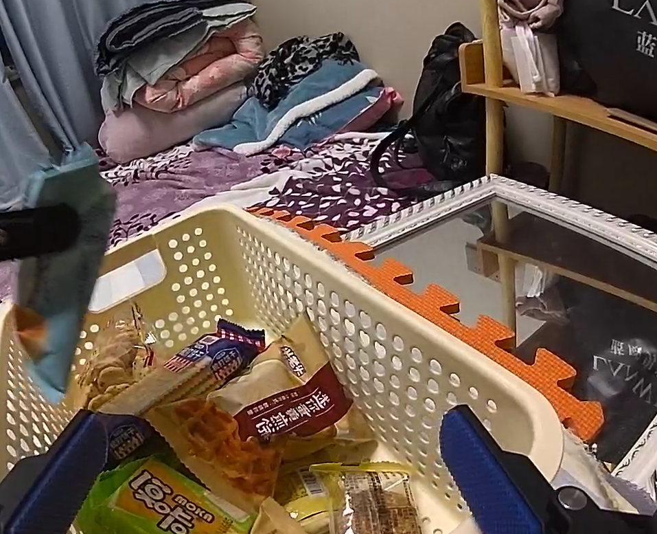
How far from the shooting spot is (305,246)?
0.772 feet

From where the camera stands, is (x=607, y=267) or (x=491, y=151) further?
(x=491, y=151)

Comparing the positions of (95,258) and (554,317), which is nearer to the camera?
(95,258)

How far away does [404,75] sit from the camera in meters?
1.093

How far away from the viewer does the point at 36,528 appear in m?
0.057

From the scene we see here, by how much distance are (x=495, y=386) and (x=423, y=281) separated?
0.265 m

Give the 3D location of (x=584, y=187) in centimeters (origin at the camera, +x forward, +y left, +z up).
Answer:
(74.5, -53.2, 16.6)

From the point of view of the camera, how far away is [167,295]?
1.003 feet

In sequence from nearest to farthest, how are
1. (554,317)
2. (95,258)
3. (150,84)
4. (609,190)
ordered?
(95,258), (554,317), (609,190), (150,84)

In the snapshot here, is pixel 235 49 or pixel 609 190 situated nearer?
pixel 609 190

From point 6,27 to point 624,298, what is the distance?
1790mm

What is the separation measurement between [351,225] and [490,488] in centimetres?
62.2

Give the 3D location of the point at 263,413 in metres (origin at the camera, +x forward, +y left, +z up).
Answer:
(0.188, 0.029, -0.068)

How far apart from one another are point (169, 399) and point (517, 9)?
0.620 metres

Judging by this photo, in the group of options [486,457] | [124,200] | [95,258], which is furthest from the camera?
[124,200]

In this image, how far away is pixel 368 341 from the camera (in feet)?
0.647

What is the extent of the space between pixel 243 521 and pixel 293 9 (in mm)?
1583

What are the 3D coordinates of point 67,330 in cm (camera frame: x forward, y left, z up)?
(14.5, 10.4, -2.5)

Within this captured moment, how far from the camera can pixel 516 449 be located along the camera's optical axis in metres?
0.123

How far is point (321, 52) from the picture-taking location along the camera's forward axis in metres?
1.179

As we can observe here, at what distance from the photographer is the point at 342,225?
70.2 centimetres

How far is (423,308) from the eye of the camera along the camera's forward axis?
33.4 cm

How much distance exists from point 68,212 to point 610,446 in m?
0.314
